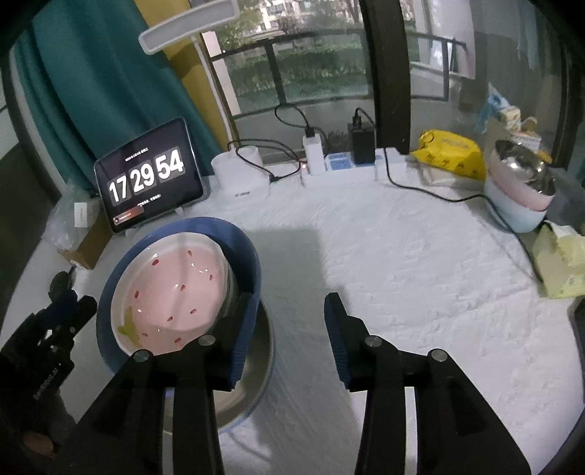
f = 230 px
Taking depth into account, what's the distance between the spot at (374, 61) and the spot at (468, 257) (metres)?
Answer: Roughly 0.433 meters
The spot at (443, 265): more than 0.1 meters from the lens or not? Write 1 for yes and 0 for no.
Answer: 1
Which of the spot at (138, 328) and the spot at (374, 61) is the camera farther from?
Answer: The spot at (374, 61)
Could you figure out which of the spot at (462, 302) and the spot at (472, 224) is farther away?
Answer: The spot at (472, 224)
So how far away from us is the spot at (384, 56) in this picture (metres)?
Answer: Roughly 0.314 meters
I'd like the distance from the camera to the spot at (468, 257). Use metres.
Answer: Roughly 0.218 meters
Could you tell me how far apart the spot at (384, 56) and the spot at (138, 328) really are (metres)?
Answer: Roughly 0.577 meters
